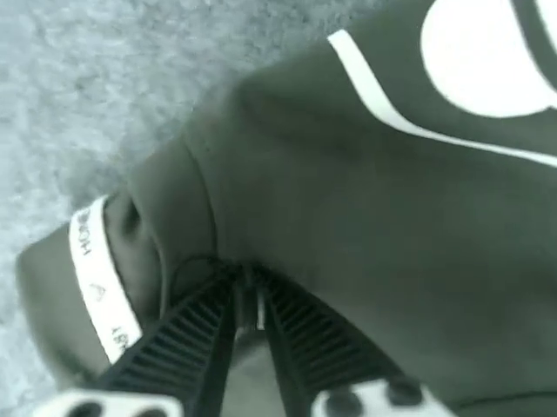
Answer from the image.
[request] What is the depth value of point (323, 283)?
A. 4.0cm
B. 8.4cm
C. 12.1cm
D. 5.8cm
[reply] C. 12.1cm
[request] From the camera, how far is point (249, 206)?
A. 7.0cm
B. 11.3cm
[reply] B. 11.3cm
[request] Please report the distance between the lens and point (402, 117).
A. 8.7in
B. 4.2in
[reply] B. 4.2in
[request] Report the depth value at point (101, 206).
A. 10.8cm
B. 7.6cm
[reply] A. 10.8cm
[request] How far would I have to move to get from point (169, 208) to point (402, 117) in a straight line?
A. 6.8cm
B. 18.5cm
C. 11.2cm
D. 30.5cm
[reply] A. 6.8cm
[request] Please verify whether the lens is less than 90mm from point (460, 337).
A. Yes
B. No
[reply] B. No
